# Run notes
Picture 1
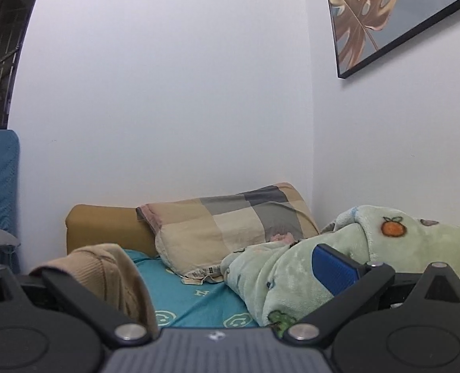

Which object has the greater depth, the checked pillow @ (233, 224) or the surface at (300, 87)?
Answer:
surface at (300, 87)
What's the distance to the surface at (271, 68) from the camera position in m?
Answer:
1.38
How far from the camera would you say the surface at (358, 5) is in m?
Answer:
0.90
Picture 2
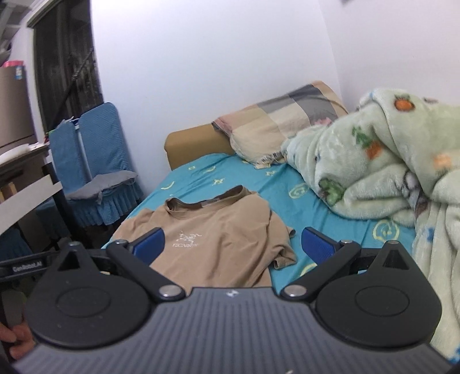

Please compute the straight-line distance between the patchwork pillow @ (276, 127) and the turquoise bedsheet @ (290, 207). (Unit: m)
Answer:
0.50
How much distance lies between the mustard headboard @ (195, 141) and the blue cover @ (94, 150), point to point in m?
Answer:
0.79
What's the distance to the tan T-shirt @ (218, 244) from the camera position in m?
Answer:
0.42
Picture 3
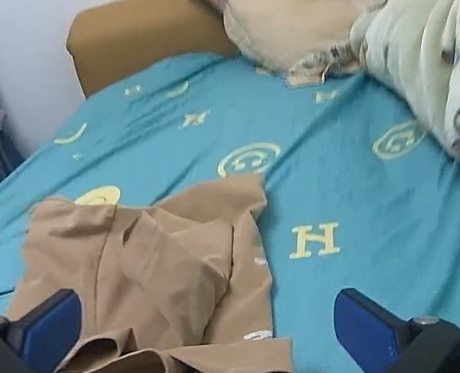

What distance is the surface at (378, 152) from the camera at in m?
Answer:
0.55
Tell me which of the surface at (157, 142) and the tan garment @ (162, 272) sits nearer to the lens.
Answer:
tan garment @ (162, 272)
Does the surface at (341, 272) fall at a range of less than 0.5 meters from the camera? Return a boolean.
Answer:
True
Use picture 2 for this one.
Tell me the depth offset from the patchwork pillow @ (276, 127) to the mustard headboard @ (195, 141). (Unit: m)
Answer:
0.19
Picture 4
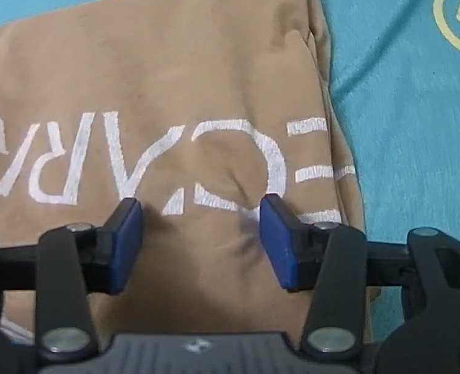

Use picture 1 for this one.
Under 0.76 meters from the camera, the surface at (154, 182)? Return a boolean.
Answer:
False
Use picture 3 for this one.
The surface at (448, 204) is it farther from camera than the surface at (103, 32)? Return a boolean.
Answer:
False
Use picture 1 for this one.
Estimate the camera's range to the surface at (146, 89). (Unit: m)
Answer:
1.28
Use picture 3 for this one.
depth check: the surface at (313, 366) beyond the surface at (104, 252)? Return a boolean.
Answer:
False
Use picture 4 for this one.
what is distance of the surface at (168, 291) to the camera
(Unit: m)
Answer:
0.14
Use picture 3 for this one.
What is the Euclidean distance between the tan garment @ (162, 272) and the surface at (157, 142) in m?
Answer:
0.36
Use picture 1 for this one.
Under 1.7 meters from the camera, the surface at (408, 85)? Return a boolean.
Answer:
True
